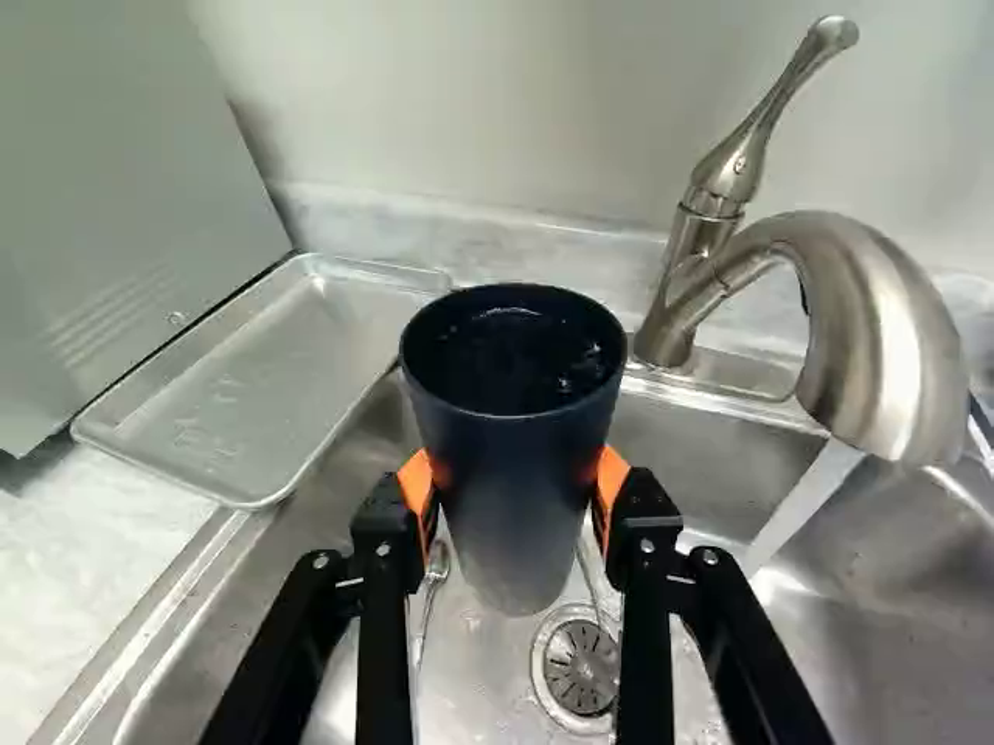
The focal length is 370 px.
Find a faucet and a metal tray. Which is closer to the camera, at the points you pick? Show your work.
Faucet: pixel (886, 317), depth ≈ 12.6 cm
Metal tray: pixel (255, 396), depth ≈ 36.5 cm
Comparison: 12.6 < 36.5
Closer to the camera: faucet
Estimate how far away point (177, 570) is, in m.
0.259
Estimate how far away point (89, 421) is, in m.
0.320
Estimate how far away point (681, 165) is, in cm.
35.4
